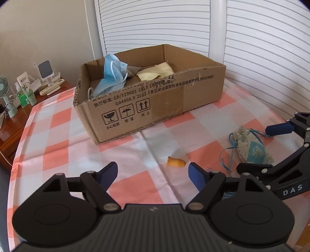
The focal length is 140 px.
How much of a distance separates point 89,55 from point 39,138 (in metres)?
0.820

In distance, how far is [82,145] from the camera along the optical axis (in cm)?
21.6

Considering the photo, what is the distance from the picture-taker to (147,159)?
191 mm

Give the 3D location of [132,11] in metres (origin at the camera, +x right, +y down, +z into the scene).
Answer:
(-0.096, -0.556, 0.505)

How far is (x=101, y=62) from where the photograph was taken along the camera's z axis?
1.153 feet

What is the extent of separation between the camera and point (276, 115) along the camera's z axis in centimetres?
22.6

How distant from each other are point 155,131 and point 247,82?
339 mm

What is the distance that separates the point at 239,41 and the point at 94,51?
88.3 centimetres

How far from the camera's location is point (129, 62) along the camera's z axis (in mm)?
385

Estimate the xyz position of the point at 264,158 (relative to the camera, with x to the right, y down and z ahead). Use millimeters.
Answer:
(151, 39, 149)

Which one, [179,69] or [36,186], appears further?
[179,69]

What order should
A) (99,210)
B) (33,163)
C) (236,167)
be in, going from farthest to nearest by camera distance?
(33,163) > (236,167) > (99,210)

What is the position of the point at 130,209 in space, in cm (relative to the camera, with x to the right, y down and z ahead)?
(-1.0, 3.6, 5.8)

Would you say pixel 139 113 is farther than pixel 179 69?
No

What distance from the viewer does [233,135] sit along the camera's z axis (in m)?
0.196

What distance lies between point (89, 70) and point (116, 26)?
50.2 cm

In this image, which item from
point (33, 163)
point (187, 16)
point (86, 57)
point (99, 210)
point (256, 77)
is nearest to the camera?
point (99, 210)

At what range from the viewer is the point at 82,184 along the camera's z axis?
8.5cm

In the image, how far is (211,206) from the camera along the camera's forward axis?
63mm

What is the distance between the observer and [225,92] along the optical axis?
292mm

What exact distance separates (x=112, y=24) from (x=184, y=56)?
0.606m

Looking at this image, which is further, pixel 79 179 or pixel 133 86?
pixel 133 86

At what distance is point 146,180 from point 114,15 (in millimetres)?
837
